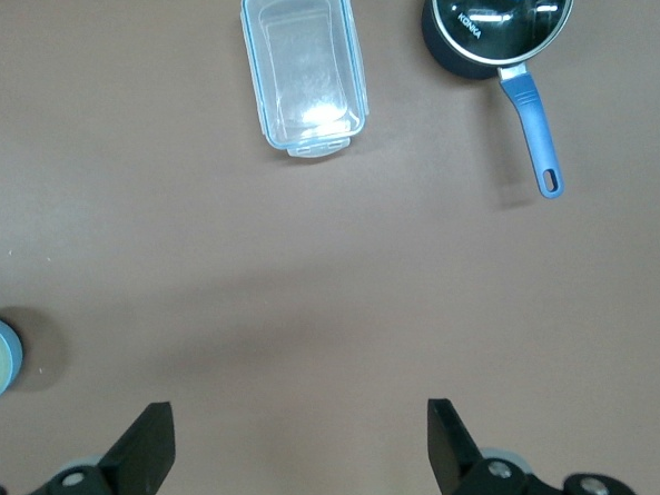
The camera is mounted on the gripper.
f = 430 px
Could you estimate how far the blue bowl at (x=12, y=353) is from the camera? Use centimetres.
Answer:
Roughly 61.7 centimetres.
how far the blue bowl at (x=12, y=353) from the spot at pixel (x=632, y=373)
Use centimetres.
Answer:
92.3 centimetres or so.
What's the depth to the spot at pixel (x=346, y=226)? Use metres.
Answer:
Around 0.636 metres.
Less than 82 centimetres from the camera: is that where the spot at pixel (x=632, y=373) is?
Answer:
yes
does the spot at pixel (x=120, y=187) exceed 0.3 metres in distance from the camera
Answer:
yes
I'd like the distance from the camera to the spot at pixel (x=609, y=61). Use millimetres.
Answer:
Roughly 598 millimetres.
